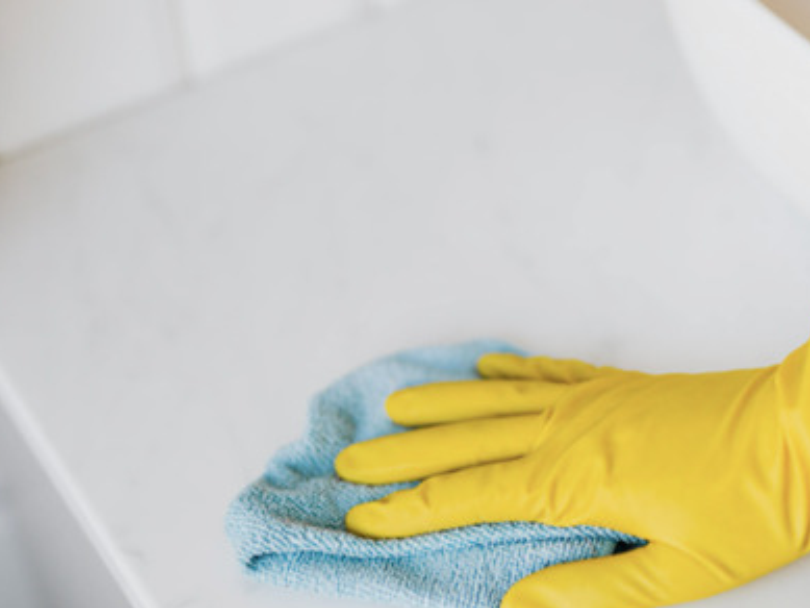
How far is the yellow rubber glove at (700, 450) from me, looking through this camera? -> 78.0 cm.
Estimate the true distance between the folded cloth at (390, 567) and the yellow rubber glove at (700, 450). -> 12.9 cm
